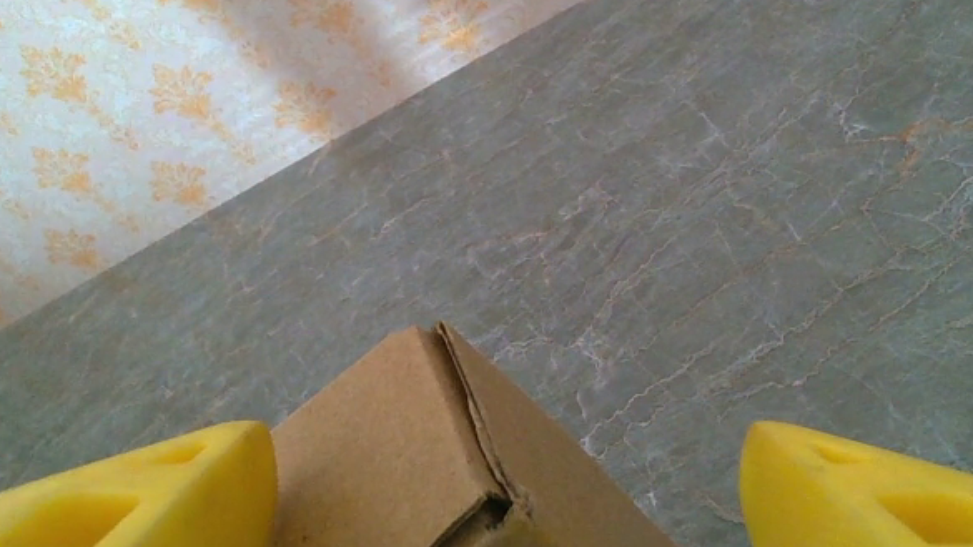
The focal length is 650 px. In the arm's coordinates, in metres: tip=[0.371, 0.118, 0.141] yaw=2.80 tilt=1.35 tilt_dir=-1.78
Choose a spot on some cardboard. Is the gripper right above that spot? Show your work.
Cardboard: pixel (436, 492)
Where the gripper would land: (509, 453)
Error right in the picture ~ -0.001 m
Error up in the picture ~ -0.012 m
Picture right, in the arm's axes = (cos(yaw), sin(yaw)) = (cos(2.80), sin(2.80)) = (-0.942, 0.335)
Picture up, in the arm's axes = (-sin(yaw), cos(yaw)) = (-0.335, -0.942)
Move = error right * picture right + error up * picture up = -0.001 * (-0.942, 0.335) + (-0.012) * (-0.335, -0.942) = (0.005, 0.011) m
Target = tip + move = (0.371, 0.118) + (0.005, 0.011) = (0.376, 0.129) m
Distance to move = sqrt(0.005**2 + 0.011**2) = 0.012 m
Lined up (within 0.02 m)? 0.012 < 0.02, so yes
